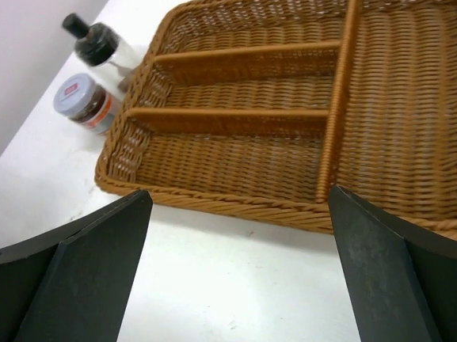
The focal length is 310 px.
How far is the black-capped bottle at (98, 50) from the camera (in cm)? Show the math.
Physical size ≈ 5.8 cm
Edge pixels: (86, 64), (116, 33)
Size in the image = √((116 − 86)² + (64 − 33)²) = 43 px
Depth = focal length × physical size / size in the image = 310 × 5.8 / 43 = 41.8 cm
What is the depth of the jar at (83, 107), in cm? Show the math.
Physical size ≈ 5.7 cm
Edge pixels: (75, 121), (98, 85)
Size in the image = √((98 − 75)² + (121 − 85)²) = 43 px
Depth = focal length × physical size / size in the image = 310 × 5.7 / 43 = 41.1 cm
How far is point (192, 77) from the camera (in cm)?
43.2
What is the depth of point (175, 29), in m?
0.459
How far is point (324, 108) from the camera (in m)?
0.347
